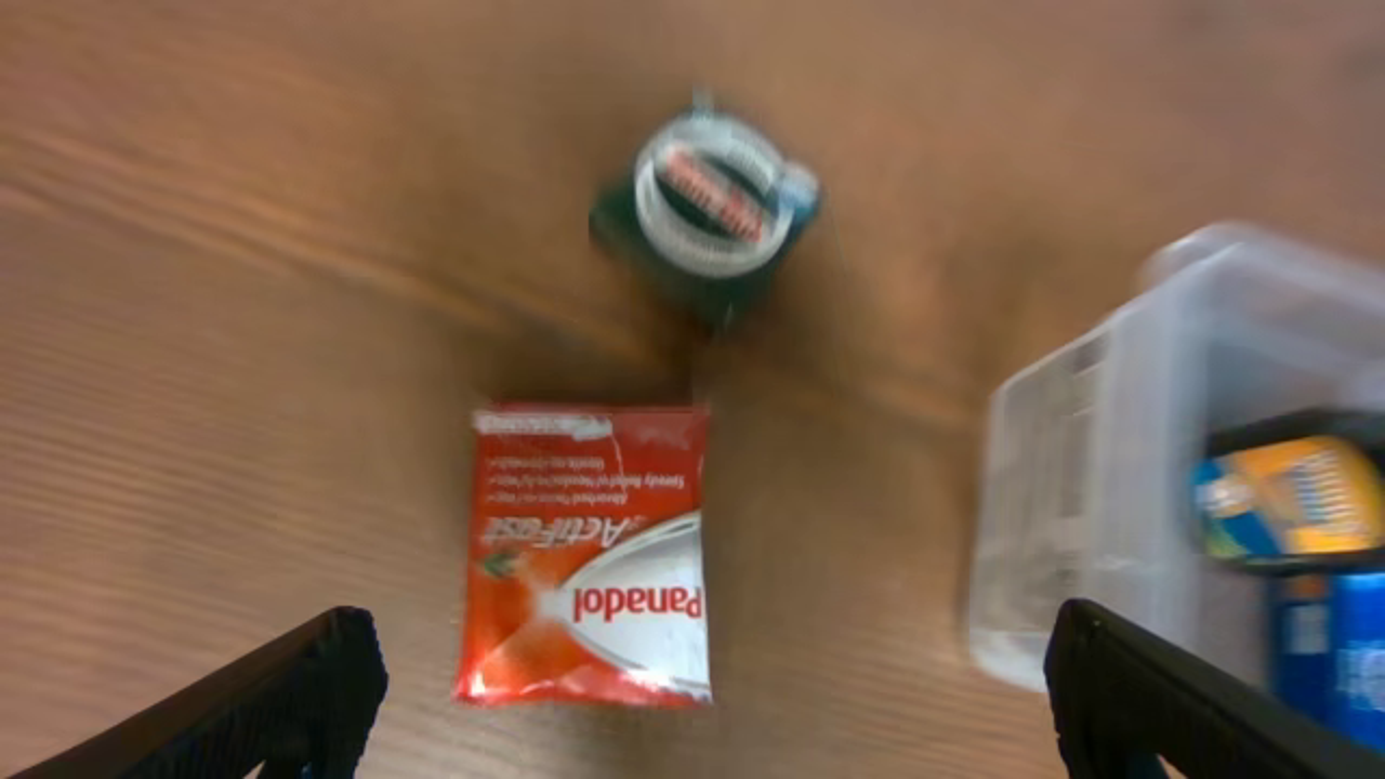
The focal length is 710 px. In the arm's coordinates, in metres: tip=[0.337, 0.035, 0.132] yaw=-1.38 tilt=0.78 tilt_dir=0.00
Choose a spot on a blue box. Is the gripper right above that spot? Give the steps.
Blue box: at (1329, 604)
Going straight down, the gripper lands at: (625, 624)
Offset right in the picture: about 0.235 m
Offset up in the picture: about 0.006 m
Picture right, in the arm's axes = (cos(yaw), sin(yaw)) = (cos(-1.38), sin(-1.38)) = (0.190, -0.982)
Picture up, in the arm's axes = (-sin(yaw), cos(yaw)) = (0.982, 0.190)
Move = offset right * picture right + offset up * picture up = 0.235 * (0.190, -0.982) + 0.006 * (0.982, 0.190) = (0.051, -0.230) m
Target = tip + move = (0.337, 0.035) + (0.051, -0.230) = (0.388, -0.195) m
Distance to move = sqrt(0.051^2 + (-0.230)^2) = 0.236 m
Lined up (within 0.02 m)? 0.236 >= 0.02, so no
